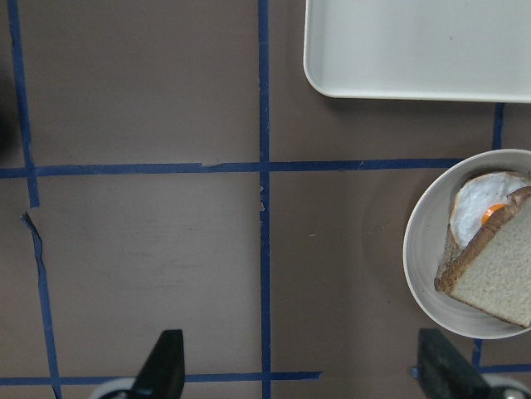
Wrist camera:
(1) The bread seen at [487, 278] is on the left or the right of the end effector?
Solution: right
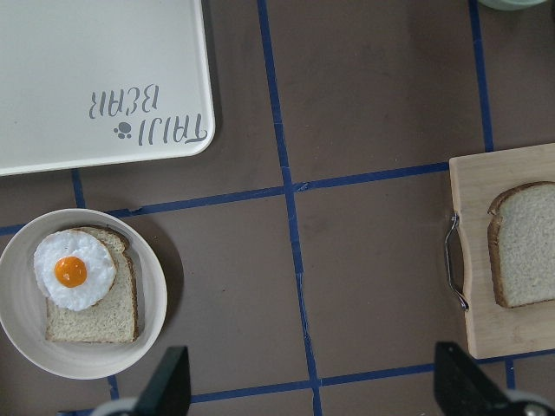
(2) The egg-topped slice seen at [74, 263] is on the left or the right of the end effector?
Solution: left
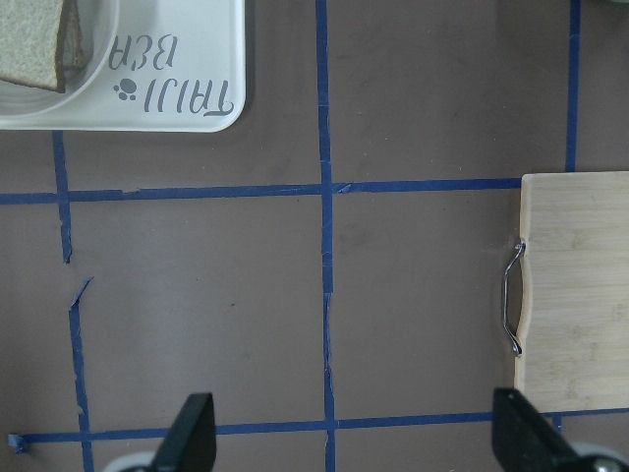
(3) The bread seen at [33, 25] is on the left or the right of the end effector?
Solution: left
